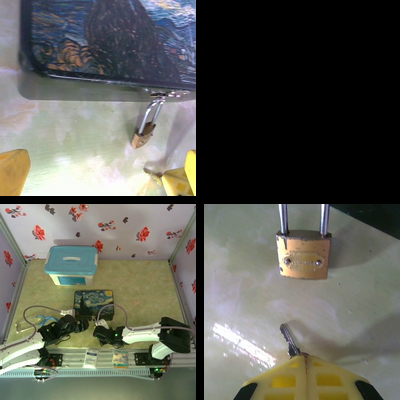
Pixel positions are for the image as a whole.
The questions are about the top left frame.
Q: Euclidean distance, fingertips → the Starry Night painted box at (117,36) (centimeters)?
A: About 6.9 centimeters.
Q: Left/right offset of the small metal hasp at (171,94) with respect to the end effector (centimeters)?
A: 5.4 centimeters to the right.
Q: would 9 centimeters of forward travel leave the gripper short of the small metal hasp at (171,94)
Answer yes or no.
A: No.
